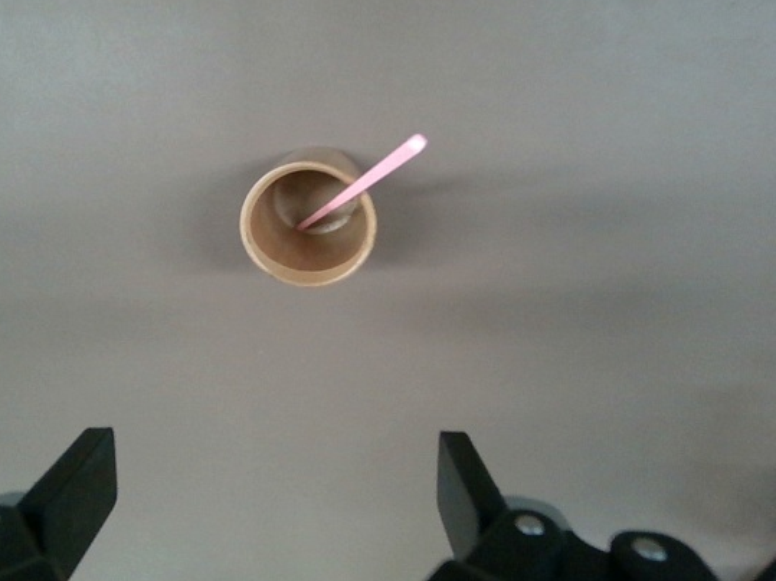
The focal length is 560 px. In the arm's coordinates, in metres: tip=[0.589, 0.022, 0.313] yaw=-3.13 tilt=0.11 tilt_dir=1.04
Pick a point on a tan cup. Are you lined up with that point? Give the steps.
Tan cup: pixel (320, 255)
Where the gripper would land: (318, 263)
Offset right in the picture ≈ 0.000 m
Offset up in the picture ≈ -0.003 m
Picture right, in the arm's axes = (cos(yaw), sin(yaw)) = (cos(-3.13), sin(-3.13)) = (-1.000, -0.012)
Picture up, in the arm's axes = (-sin(yaw), cos(yaw)) = (0.012, -1.000)
Move = offset right × picture right + offset up × picture up = 0.000 × (-1.000, -0.012) + (-0.003) × (0.012, -1.000) = (0.000, 0.003) m
Target = tip + move = (0.589, 0.022) + (0.000, 0.003) = (0.589, 0.025) m
Length of the move = √(0.000² + 0.003²) = 0.003 m
Lined up (within 0.02 m)? 0.003 < 0.02, so yes
